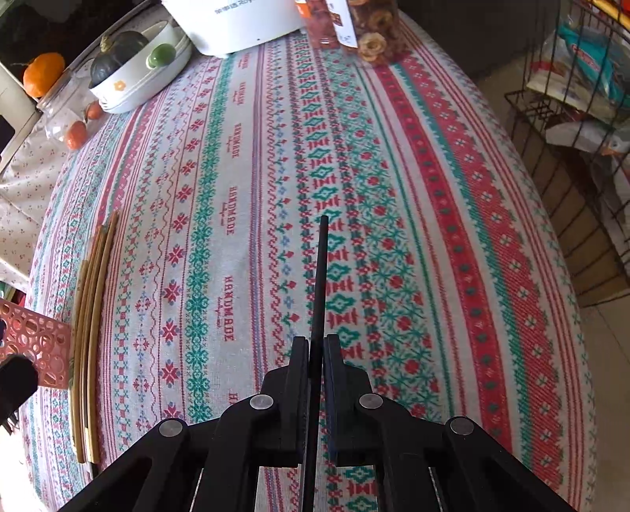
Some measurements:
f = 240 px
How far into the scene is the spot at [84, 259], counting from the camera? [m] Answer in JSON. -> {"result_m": 0.241}
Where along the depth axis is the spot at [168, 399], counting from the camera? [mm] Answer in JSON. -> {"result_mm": 161}
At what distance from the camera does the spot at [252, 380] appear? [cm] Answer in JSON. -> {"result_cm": 15.2}
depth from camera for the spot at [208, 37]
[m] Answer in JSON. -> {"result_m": 0.257}
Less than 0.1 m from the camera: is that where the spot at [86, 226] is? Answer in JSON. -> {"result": false}
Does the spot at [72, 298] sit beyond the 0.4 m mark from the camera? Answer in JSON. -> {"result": false}
